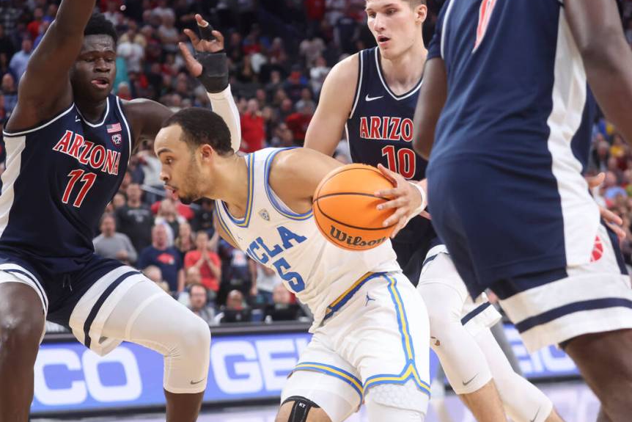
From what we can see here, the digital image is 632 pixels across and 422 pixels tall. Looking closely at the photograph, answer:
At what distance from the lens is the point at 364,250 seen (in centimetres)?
393

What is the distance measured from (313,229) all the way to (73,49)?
152 centimetres

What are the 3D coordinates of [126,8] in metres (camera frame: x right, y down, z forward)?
(-3.82, -4.07, 18.47)

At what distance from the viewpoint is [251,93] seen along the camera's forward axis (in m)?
17.7

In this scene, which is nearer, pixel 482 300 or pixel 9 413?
pixel 9 413

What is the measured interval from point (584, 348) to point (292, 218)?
69.0 inches

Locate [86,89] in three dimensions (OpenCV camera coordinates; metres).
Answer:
(-1.27, -0.67, 5.07)

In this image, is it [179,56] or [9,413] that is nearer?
[9,413]

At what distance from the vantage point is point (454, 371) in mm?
4694

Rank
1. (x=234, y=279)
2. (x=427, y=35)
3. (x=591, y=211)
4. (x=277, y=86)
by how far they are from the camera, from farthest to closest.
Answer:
(x=427, y=35) → (x=277, y=86) → (x=234, y=279) → (x=591, y=211)

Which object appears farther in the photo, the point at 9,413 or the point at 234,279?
the point at 234,279

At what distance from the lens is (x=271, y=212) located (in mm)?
4095

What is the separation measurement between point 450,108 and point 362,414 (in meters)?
6.85

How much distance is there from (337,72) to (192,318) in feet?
5.23

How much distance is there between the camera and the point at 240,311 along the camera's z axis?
10.9 meters

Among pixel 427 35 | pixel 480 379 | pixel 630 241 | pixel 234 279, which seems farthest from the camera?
pixel 427 35

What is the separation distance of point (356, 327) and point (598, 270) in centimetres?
160

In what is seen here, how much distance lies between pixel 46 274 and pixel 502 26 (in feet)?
10.1

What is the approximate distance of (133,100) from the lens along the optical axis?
18.2ft

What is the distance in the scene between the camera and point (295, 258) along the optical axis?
166 inches

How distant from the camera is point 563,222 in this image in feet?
8.76

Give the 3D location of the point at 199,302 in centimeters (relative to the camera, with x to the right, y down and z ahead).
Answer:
(-135, 106, 1067)

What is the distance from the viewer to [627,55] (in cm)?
252
